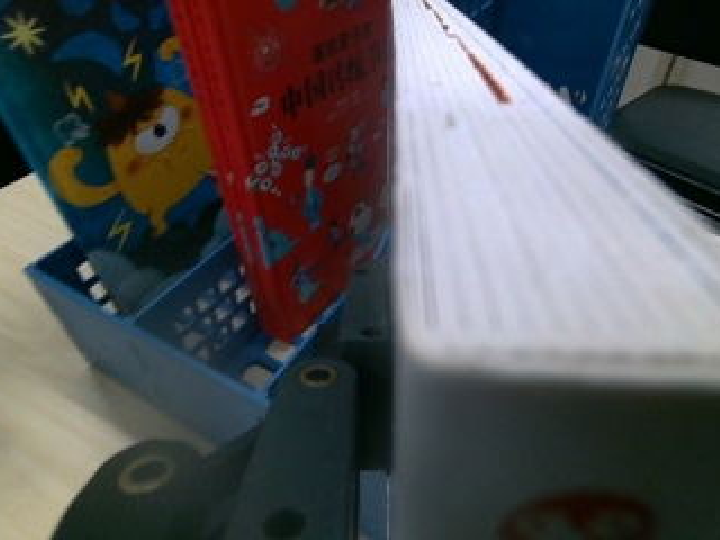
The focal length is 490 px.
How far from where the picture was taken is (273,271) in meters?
0.29

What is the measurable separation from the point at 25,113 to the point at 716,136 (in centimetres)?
117.0

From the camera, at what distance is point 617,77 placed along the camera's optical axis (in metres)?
0.23

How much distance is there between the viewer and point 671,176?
3.061 ft

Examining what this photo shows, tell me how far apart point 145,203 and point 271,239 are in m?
0.10

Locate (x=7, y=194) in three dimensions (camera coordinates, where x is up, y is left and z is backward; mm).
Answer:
(74, 346, -493)

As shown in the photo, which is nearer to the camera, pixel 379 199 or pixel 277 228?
pixel 277 228

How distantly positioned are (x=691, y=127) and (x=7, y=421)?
1.22 metres

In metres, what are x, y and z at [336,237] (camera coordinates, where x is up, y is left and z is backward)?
(0.022, 0.016, -0.337)

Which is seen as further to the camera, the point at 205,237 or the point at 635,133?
the point at 635,133

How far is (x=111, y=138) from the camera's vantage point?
285 mm

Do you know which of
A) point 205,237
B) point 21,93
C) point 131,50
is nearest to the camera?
point 21,93

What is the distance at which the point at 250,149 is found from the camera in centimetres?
24.4

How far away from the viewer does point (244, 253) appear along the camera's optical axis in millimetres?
293

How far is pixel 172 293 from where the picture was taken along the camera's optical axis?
0.869 feet

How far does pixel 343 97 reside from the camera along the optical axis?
0.29 metres

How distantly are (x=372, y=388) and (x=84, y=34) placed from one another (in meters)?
0.26

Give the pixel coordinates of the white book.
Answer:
[583,295]
